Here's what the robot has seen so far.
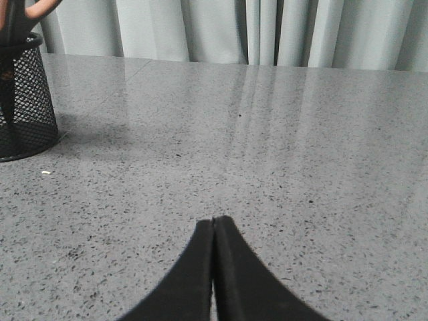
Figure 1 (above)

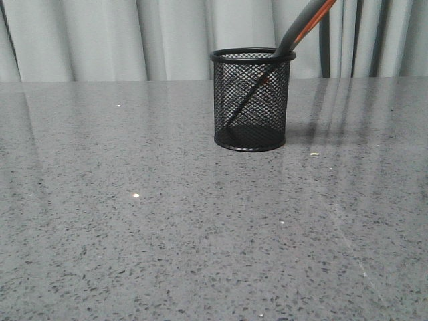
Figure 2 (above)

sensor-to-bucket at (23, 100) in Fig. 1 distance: 28.5 cm
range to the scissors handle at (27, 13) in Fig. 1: 24.7 cm
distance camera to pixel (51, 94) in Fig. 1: 45.0 cm
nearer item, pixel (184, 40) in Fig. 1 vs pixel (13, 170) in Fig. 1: pixel (13, 170) in Fig. 1
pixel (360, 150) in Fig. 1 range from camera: 32.7 cm
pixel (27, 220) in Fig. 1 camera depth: 22.6 cm
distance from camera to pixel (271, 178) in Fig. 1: 27.9 cm
